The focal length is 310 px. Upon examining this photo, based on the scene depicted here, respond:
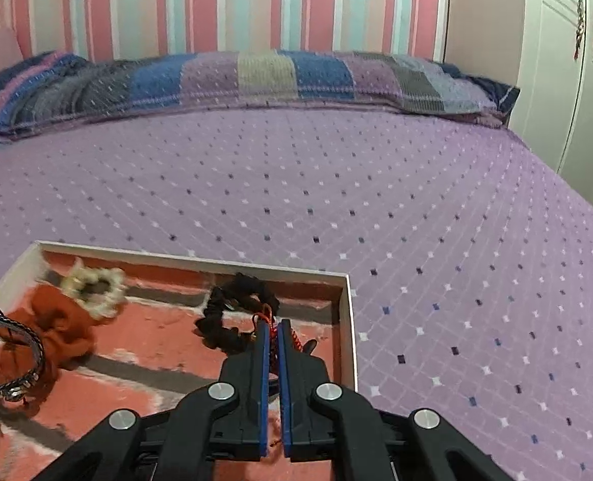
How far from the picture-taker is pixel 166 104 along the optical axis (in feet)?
2.508

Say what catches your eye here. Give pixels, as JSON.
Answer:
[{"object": "dark braided bracelet", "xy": [6, 362]}]

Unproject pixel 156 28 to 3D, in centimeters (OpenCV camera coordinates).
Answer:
(-62.5, -101.4, 112.6)

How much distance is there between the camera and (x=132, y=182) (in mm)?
433

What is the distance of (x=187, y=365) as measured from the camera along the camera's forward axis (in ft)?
0.696

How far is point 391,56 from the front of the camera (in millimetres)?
1111

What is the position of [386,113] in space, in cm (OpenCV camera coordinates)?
(26.7, -37.0, 84.5)

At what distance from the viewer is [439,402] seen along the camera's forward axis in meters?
0.199

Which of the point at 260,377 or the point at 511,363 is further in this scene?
the point at 511,363

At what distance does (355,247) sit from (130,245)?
9.80 inches

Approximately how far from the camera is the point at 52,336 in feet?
0.566

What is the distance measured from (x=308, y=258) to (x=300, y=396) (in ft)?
0.809

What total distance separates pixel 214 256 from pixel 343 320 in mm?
148

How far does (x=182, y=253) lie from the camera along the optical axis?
0.313m

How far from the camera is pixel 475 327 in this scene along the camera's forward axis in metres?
0.256

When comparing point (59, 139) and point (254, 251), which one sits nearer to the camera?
point (254, 251)

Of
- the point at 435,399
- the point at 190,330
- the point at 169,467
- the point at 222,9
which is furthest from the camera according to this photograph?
the point at 222,9

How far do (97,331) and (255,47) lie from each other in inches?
55.91
